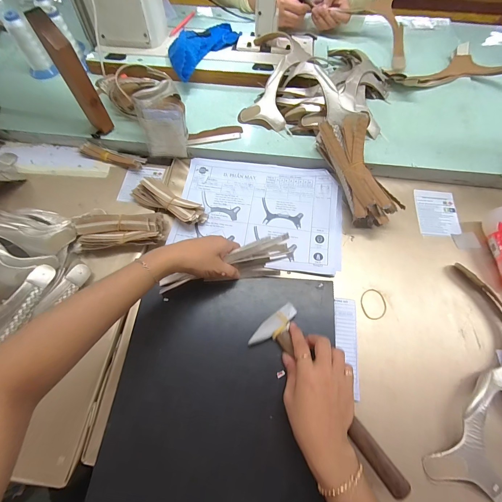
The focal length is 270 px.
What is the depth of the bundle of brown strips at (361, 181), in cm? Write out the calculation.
Opposite edges: (324, 120), (369, 227)
True size: about 20.6 cm
Apparent size = sqrt((369 - 324)^2 + (227 - 120)^2) = 116 px
Depth = focal length * true size / apparent size = 270 * 20.6 / 116 = 47.9 cm
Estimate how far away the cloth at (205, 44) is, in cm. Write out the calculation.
Opposite edges: (172, 68), (229, 24)
True size: about 16.6 cm
Apparent size = sqrt((229 - 172)^2 + (68 - 24)^2) = 72 px
Depth = focal length * true size / apparent size = 270 * 16.6 / 72 = 62.2 cm
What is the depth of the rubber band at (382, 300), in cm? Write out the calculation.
Opposite edges: (373, 288), (373, 320)
True size: about 5.2 cm
Apparent size = 320 - 288 = 32 px
Depth = focal length * true size / apparent size = 270 * 5.2 / 32 = 43.9 cm
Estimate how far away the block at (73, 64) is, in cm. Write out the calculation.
Opposite edges: (33, 7), (110, 132)
True size: about 26.2 cm
Apparent size = sqrt((110 - 33)^2 + (132 - 7)^2) = 147 px
Depth = focal length * true size / apparent size = 270 * 26.2 / 147 = 48.1 cm
